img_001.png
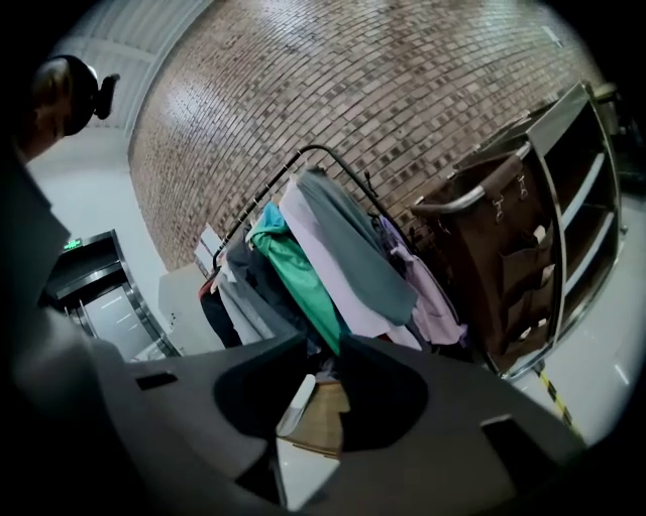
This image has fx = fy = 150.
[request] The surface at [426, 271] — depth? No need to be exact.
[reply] 45 centimetres
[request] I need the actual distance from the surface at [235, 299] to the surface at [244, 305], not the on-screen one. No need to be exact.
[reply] 5 centimetres
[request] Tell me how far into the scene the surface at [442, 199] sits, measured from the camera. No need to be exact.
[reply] 54 centimetres
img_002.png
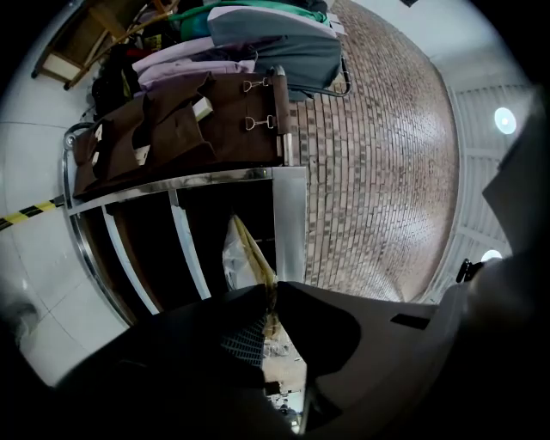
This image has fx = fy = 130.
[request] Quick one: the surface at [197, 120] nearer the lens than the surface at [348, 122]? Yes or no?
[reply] yes
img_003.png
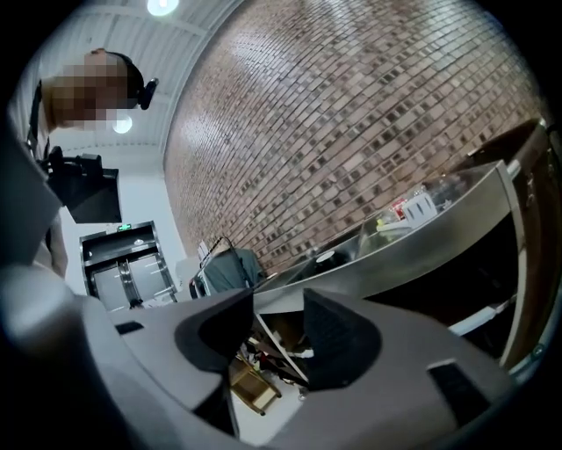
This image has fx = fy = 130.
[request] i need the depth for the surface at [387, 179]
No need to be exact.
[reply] 51 centimetres
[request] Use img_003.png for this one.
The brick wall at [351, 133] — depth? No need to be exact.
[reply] 55 centimetres
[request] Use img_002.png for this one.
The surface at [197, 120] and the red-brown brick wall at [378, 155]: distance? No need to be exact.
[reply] 120 centimetres
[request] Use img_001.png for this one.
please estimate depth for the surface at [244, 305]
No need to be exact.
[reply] 66 centimetres
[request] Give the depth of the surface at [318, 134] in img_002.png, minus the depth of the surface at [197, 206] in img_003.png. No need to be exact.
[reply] -105 centimetres
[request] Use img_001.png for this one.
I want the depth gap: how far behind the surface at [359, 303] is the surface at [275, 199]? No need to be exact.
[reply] 21 centimetres
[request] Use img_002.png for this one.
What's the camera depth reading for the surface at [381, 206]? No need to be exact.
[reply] 91 centimetres
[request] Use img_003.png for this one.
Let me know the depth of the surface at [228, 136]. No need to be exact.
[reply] 108 centimetres
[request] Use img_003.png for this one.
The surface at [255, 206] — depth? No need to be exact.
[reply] 103 centimetres
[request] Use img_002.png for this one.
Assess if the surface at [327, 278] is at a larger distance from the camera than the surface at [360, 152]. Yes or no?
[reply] yes
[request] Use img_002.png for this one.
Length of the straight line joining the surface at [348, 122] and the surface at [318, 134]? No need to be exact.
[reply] 28 centimetres
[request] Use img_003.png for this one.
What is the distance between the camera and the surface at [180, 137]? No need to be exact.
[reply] 194 centimetres
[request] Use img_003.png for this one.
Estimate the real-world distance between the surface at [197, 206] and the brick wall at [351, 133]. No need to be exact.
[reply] 201 centimetres
